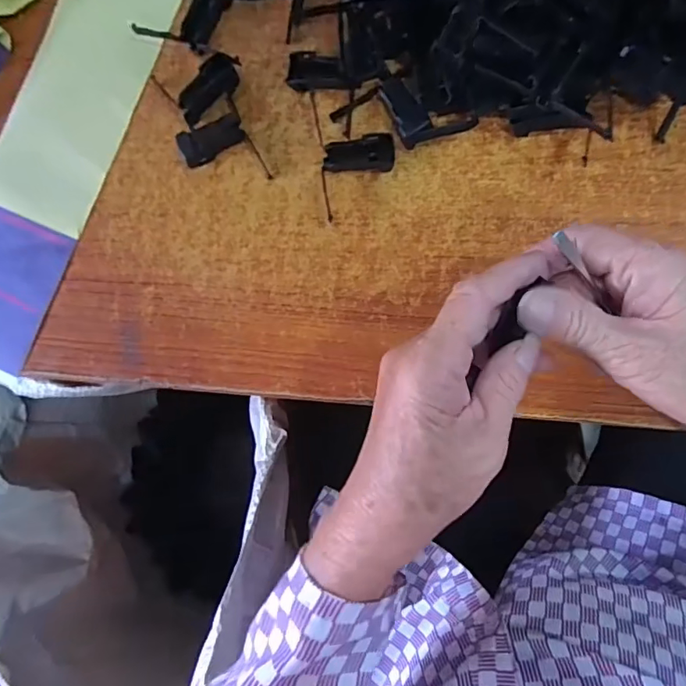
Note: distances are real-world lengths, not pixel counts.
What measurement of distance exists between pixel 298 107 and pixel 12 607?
45.2 cm

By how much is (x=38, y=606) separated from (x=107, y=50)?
0.448 metres

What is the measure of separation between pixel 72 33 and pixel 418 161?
0.908 ft

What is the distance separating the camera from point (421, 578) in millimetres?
380

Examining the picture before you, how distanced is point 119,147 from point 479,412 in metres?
0.322

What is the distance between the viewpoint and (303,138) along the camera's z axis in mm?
345

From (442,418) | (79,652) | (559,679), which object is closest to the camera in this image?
(442,418)

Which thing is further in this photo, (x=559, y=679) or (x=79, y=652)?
(x=79, y=652)

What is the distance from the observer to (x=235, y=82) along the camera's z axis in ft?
1.148

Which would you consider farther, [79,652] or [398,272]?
[79,652]

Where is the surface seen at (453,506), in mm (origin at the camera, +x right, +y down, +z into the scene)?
(48, 70, 205)

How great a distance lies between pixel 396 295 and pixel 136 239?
0.189 metres

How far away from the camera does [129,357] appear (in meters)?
0.359

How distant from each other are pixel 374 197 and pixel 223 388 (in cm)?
16.3

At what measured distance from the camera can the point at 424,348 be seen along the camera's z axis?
0.659ft

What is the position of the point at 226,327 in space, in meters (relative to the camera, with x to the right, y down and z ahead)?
(-0.076, -0.010, 0.347)

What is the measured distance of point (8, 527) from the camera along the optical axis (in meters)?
0.477

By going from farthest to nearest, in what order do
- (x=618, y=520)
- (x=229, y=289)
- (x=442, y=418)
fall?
(x=618, y=520), (x=229, y=289), (x=442, y=418)

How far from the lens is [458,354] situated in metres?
0.201

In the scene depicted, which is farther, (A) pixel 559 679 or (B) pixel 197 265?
(B) pixel 197 265

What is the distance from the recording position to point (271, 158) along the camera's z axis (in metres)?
0.349

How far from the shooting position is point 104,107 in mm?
382

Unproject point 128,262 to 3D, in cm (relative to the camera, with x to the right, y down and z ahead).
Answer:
(-14.7, -5.6, 37.0)
